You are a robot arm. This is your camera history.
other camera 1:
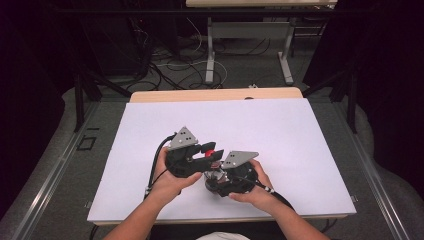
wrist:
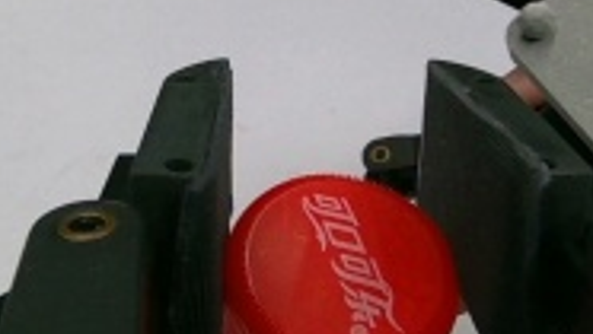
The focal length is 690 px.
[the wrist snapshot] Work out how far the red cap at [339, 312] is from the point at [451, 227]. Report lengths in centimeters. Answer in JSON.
{"answer_cm": 2.4}
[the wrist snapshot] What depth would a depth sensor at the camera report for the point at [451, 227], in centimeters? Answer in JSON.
{"answer_cm": 10.2}
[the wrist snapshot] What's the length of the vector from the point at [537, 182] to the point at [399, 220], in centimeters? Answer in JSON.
{"answer_cm": 2.4}
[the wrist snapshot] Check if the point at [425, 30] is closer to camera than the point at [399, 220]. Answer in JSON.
{"answer": false}
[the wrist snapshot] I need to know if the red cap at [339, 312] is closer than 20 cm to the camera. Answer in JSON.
{"answer": true}
